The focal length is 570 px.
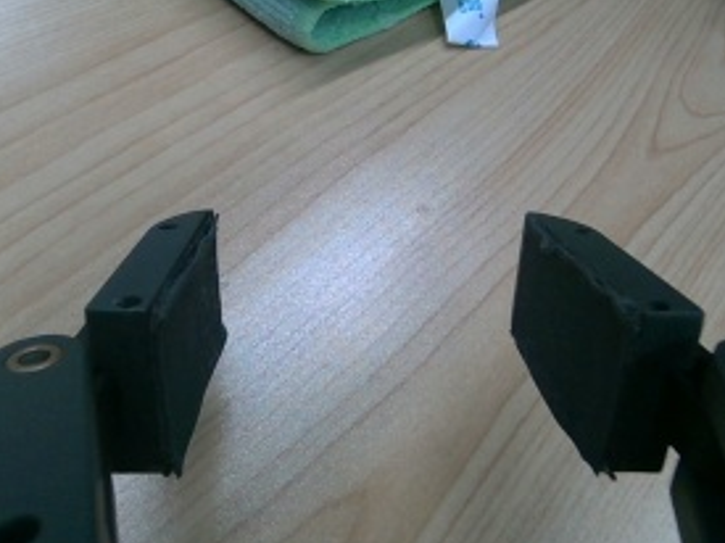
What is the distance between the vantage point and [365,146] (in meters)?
0.159

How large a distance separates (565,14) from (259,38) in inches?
4.55

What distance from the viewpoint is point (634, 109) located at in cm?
19.0

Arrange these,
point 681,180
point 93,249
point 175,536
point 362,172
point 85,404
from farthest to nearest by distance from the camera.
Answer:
point 681,180 → point 362,172 → point 93,249 → point 175,536 → point 85,404

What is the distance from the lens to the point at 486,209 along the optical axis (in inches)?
6.09

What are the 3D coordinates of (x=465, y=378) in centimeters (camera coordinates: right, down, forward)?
(2.2, 2.3, 12.7)

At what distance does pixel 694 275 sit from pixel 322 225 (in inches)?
3.94

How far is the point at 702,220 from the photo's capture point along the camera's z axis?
169mm

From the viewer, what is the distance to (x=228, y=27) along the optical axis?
0.572 feet

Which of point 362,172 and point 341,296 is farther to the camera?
point 362,172

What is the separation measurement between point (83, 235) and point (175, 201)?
0.023 meters

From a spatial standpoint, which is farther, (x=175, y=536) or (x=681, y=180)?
(x=681, y=180)

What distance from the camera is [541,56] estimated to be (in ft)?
0.643

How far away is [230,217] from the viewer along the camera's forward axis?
13.8cm

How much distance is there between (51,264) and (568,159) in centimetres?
14.2

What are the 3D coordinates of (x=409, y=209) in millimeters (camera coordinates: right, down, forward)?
(12, -16, 150)

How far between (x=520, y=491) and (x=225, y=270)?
0.078 m

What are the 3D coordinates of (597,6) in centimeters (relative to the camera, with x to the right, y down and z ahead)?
(8.9, -10.1, 22.0)

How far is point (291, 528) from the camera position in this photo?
4.12 inches

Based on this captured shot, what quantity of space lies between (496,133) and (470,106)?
12 mm

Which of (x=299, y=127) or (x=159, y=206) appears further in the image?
(x=299, y=127)

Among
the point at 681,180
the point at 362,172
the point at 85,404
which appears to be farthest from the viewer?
the point at 681,180

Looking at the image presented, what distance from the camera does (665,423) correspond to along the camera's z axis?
66 millimetres
